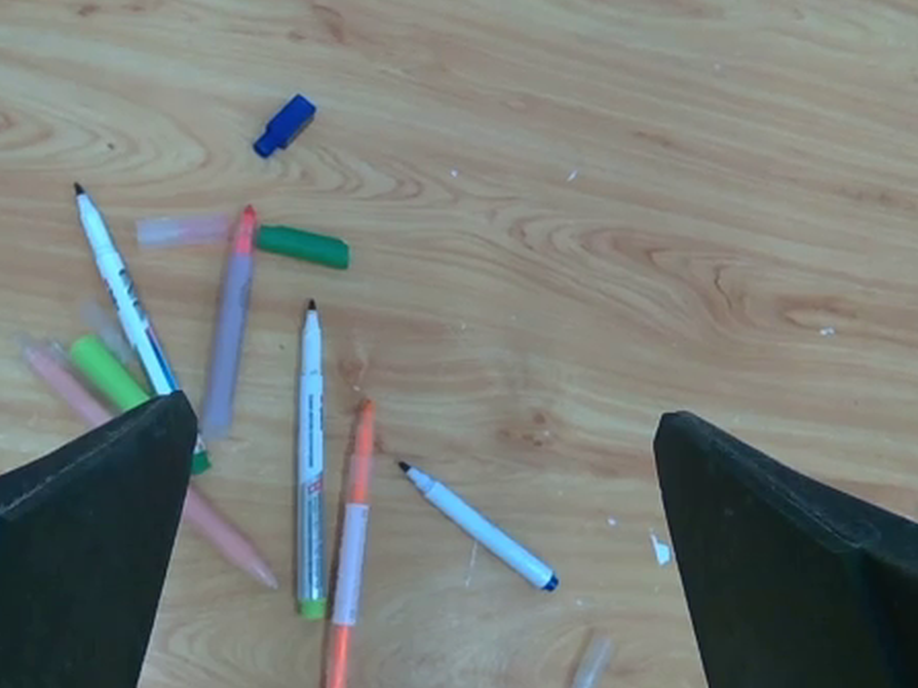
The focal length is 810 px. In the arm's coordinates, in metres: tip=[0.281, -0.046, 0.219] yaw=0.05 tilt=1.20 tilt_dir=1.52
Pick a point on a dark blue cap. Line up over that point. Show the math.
Dark blue cap: at (292, 120)
Spot straight below the gripper: (299, 503)
Gap right in the picture ≈ -0.017 m
Gap up in the picture ≈ 0.171 m
Picture right, in the arm's axes = (cos(yaw), sin(yaw)) = (cos(0.05), sin(0.05)) = (0.999, 0.050)
Picture up, in the arm's axes = (-sin(yaw), cos(yaw)) = (-0.050, 0.999)
Move = gap right × picture right + gap up × picture up = -0.017 × (0.999, 0.050) + 0.171 × (-0.050, 0.999) = (-0.026, 0.170) m
Target = tip + move = (0.281, -0.046) + (-0.026, 0.170) = (0.255, 0.124) m
Distance to move = √((-0.026)² + 0.170²) = 0.172 m
Lined up before moving (within 0.02 m)? 0.172 ≥ 0.02, so no
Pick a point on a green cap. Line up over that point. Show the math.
Green cap: at (282, 239)
Spot straight below the gripper: (299, 503)
Gap right in the picture ≈ -0.016 m
Gap up in the picture ≈ 0.114 m
Picture right, in the arm's axes = (cos(yaw), sin(yaw)) = (cos(0.05), sin(0.05)) = (0.999, 0.050)
Picture up, in the arm's axes = (-sin(yaw), cos(yaw)) = (-0.050, 0.999)
Move = gap right × picture right + gap up × picture up = -0.016 × (0.999, 0.050) + 0.114 × (-0.050, 0.999) = (-0.022, 0.113) m
Target = tip + move = (0.281, -0.046) + (-0.022, 0.113) = (0.259, 0.067) m
Distance to move = √((-0.022)² + 0.113²) = 0.115 m
Lined up before moving (within 0.02 m)? 0.115 ≥ 0.02, so no
